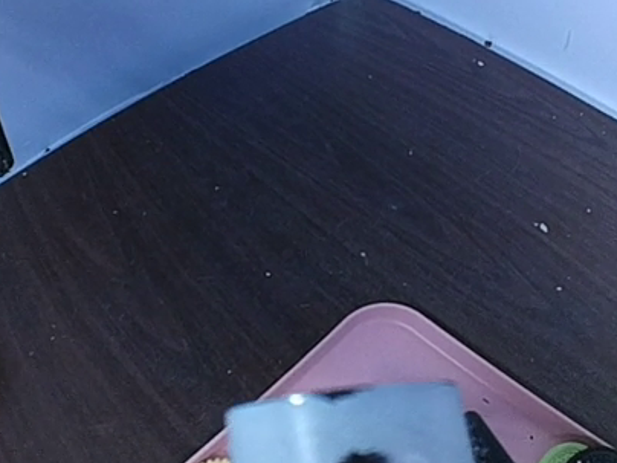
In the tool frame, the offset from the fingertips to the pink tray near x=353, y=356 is 0.8 cm left, 14.9 cm down and 16.9 cm forward.
